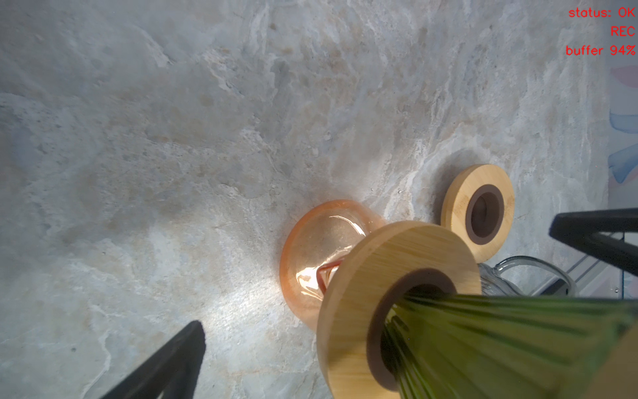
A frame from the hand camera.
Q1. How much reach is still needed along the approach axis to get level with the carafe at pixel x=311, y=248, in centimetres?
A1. Approximately 9.7 centimeters.

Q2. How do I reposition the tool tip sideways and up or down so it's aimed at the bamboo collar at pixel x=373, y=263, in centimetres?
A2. Right by 2.7 centimeters / up by 2.2 centimeters.

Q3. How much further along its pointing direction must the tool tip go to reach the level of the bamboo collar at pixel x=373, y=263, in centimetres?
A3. Approximately 1.6 centimeters.

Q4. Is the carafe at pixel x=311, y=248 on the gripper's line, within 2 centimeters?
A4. Nope.

